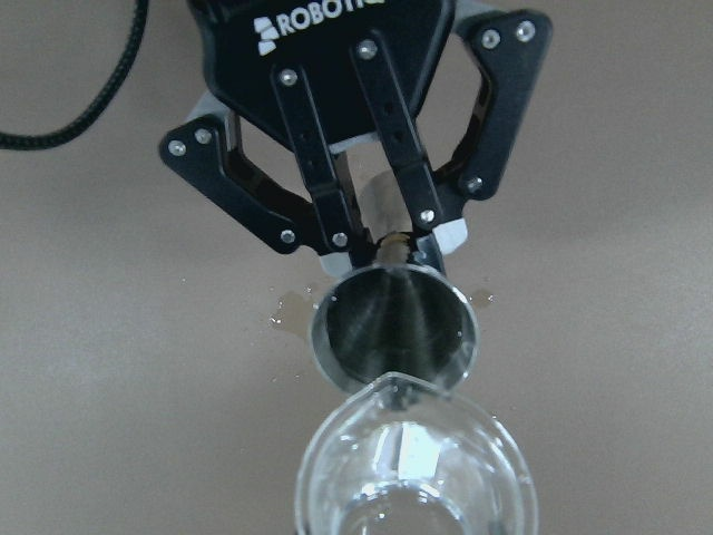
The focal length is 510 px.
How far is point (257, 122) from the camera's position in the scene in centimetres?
17.6

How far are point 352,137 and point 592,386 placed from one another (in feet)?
0.91

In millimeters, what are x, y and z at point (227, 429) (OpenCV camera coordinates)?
(-98, 124, 390)

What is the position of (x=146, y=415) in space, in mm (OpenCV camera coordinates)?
(-162, 114, 394)

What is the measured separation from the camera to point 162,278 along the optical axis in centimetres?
37.5

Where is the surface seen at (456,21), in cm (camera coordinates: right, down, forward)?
(3.2, -7.8, 16.5)

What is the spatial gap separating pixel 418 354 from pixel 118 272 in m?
0.27

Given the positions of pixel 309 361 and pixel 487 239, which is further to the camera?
pixel 309 361

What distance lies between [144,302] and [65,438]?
133mm

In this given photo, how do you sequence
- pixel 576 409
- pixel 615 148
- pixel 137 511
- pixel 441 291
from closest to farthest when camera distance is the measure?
1. pixel 441 291
2. pixel 615 148
3. pixel 576 409
4. pixel 137 511

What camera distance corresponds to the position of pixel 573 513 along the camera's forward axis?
376 mm

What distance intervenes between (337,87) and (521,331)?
247 millimetres

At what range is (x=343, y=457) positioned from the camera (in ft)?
0.49

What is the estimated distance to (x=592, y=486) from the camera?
1.218 ft

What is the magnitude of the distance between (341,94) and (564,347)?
0.867 feet

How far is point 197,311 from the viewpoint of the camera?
0.38 m

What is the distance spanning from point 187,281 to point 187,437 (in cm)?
12.2

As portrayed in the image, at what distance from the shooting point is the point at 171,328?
381 mm

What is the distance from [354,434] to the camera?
14.9 cm

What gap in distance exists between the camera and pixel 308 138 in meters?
0.18

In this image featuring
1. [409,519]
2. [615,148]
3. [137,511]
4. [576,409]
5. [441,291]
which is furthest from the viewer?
[137,511]

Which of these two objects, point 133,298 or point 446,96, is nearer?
point 446,96

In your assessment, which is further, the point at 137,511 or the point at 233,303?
the point at 137,511
